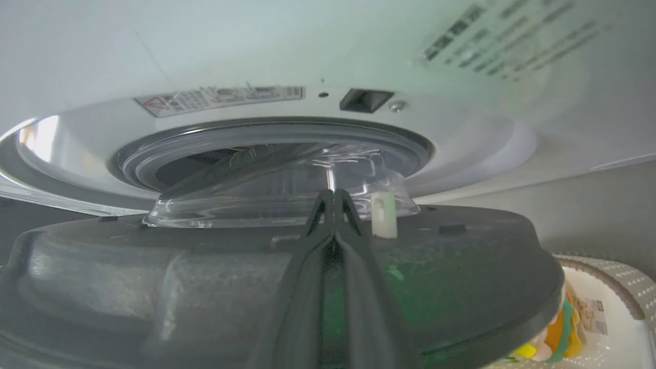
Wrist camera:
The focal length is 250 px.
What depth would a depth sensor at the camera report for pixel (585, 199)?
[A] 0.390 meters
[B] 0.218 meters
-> [A]
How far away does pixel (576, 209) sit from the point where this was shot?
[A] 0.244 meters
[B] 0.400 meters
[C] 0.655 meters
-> [B]
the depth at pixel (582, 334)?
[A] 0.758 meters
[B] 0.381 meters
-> [B]
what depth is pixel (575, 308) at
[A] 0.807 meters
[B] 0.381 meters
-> [B]
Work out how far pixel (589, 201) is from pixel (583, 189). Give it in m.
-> 0.020 meters
